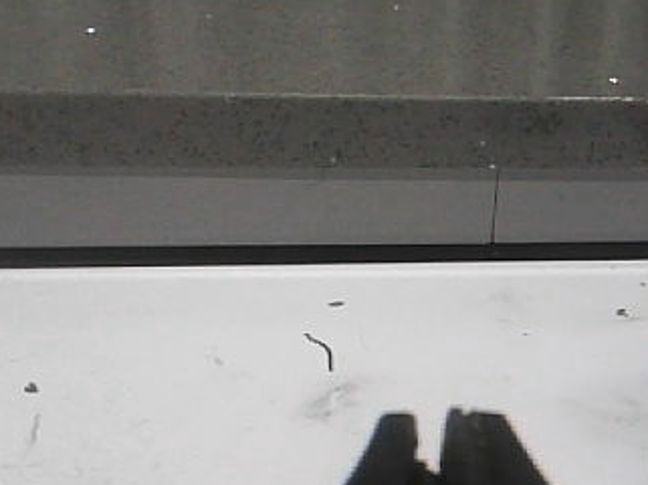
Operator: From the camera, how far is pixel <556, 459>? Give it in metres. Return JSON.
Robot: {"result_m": 0.391}
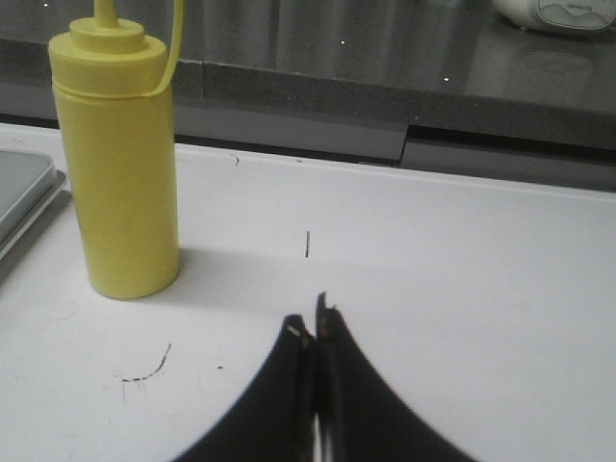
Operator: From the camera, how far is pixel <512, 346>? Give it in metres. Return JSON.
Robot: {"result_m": 0.328}
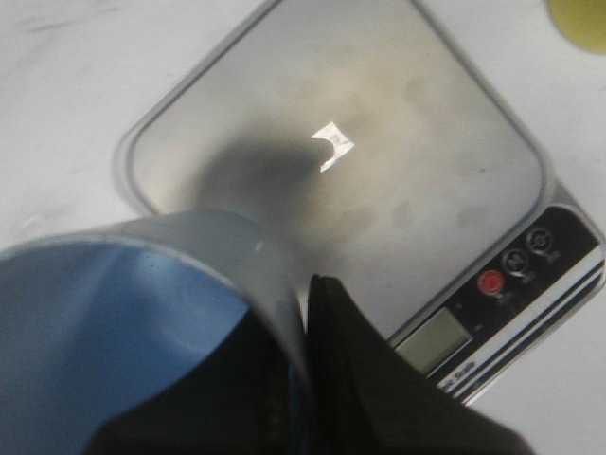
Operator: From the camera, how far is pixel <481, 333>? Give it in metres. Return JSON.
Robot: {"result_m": 0.217}
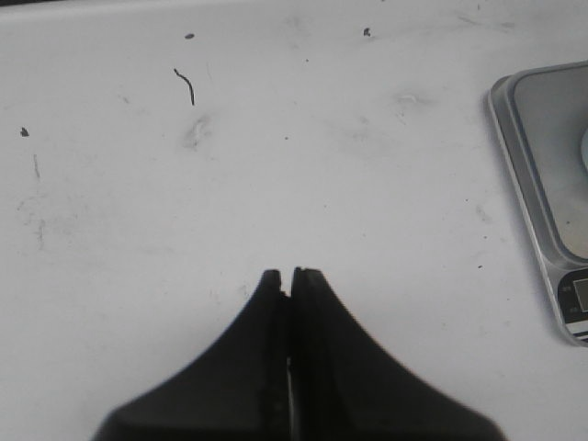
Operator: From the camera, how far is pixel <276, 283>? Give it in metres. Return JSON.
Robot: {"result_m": 0.113}
